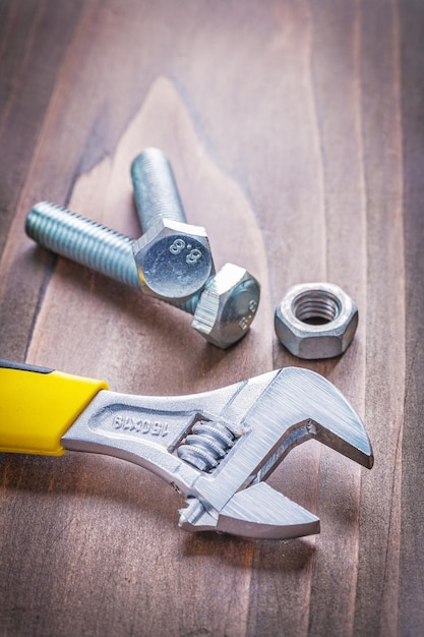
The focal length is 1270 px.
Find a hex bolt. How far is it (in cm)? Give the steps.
Pixel: (119, 265)
Opposite edges: (27, 216), (253, 317)
Apparent size = √((253 - 27)² + (317 - 216)²) = 248 px
True size ≈ 6.3 cm
Distance = focal length × true size / apparent size = 1270 × 6.3 / 248 = 32.3 cm
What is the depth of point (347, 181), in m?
0.35
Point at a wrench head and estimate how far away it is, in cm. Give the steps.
Pixel: (265, 451)
Opposite edges: (215, 528), (335, 388)
Apparent size = √((335 - 215)² + (528 - 388)²) = 184 px
True size ≈ 4.0 cm
Distance = focal length × true size / apparent size = 1270 × 4.0 / 184 = 27.6 cm
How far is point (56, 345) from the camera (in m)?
0.32
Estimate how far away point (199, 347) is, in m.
0.32
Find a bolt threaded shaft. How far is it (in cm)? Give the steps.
Pixel: (88, 244)
Opposite edges: (29, 212), (196, 303)
Apparent size = √((196 - 29)² + (303 - 212)²) = 190 px
True size ≈ 5.0 cm
Distance = focal length × true size / apparent size = 1270 × 5.0 / 190 = 33.4 cm
